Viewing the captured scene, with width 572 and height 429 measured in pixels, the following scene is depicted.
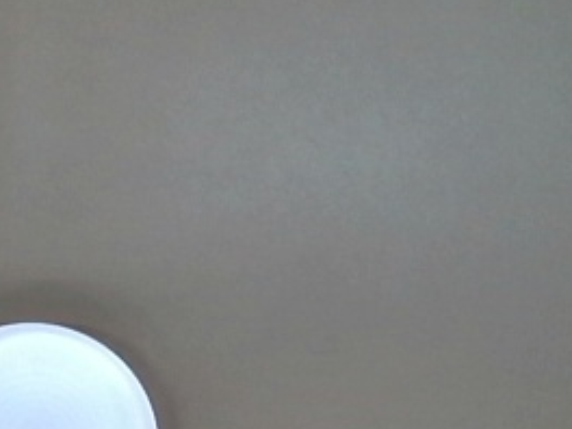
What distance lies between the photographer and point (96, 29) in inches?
23.53

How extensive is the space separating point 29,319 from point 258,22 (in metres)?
0.267

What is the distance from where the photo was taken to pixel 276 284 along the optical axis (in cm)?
61.8

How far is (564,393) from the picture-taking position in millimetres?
648

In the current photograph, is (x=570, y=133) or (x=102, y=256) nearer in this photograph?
(x=102, y=256)

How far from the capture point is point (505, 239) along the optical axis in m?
0.639

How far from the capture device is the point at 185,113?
0.607 m

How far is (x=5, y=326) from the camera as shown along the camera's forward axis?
57.5 cm

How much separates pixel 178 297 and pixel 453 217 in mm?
205

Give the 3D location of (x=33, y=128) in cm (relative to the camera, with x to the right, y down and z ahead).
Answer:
(-18.0, -6.2, 59.3)

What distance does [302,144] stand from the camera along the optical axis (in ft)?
2.029

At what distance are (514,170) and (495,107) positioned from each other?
0.152 ft

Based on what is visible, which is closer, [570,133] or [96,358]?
[96,358]

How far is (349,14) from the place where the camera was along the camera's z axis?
621 mm

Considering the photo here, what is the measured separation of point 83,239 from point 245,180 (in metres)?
0.124

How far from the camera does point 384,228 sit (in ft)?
2.059

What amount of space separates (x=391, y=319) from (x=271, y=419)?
0.373 ft

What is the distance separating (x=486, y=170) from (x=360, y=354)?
0.515 ft

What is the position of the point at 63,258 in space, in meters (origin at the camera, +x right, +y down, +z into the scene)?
(-0.161, 0.031, 0.597)

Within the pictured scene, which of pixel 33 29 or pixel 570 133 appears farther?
pixel 570 133

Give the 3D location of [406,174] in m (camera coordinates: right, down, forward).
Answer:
(0.082, -0.026, 0.629)
